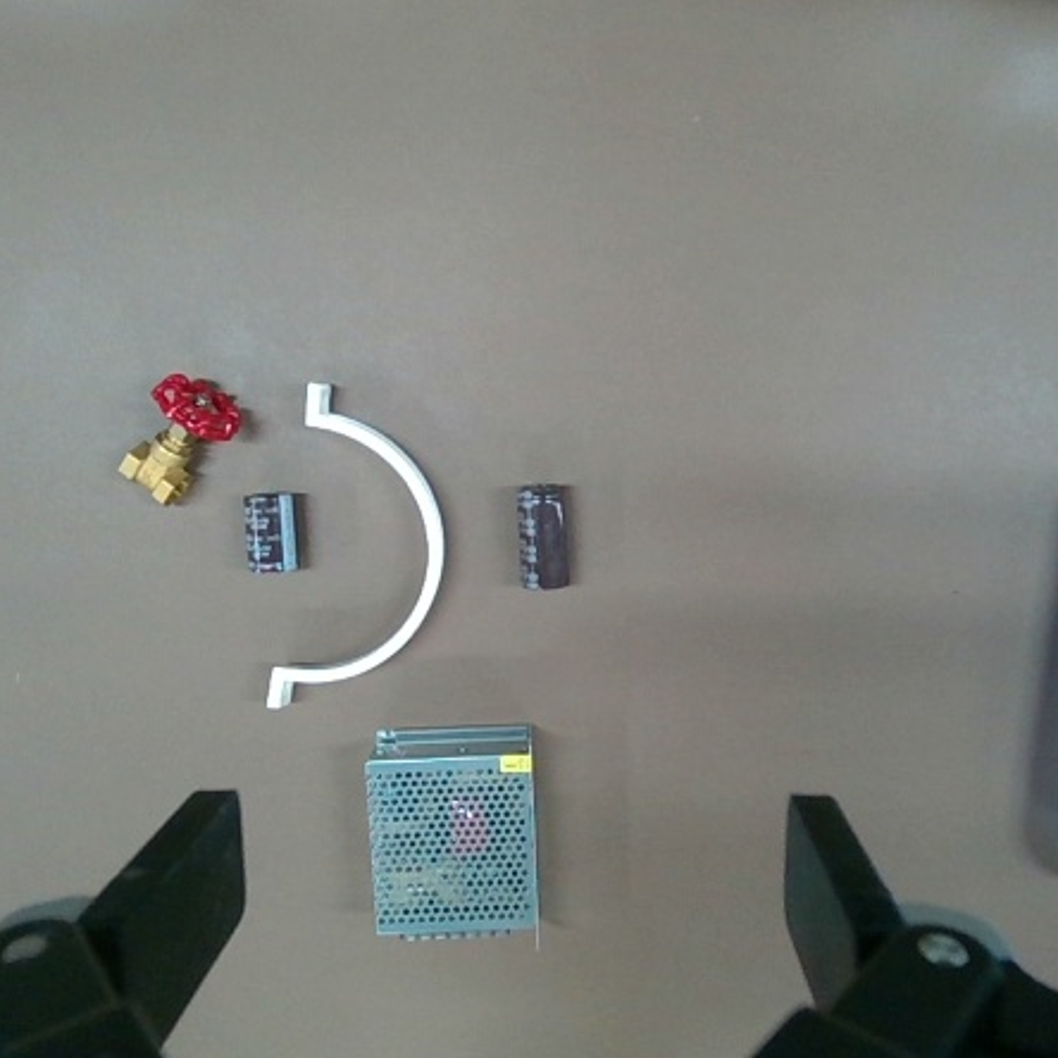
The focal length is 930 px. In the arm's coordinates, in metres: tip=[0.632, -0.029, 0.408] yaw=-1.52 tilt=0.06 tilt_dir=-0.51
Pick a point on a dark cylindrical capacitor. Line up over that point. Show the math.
Dark cylindrical capacitor: pixel (549, 532)
Going straight down, the gripper lands at: (536, 577)
Gap right in the image: about 0.008 m
Gap up in the image: about 0.027 m
Image right, in the arm's axes = (cos(yaw), sin(yaw)) = (cos(-1.52), sin(-1.52)) = (0.051, -0.999)
Image up, in the arm's axes = (-sin(yaw), cos(yaw)) = (0.999, 0.051)
Move = gap right * image right + gap up * image up = 0.008 * (0.051, -0.999) + 0.027 * (0.999, 0.051) = (0.027, -0.007) m
New position = tip + move = (0.632, -0.029) + (0.027, -0.007) = (0.659, -0.036) m
Length of the move = sqrt(0.027^2 + (-0.007)^2) = 0.028 m
Lined up before the move (within 0.02 m)? 0.028 >= 0.02, so no
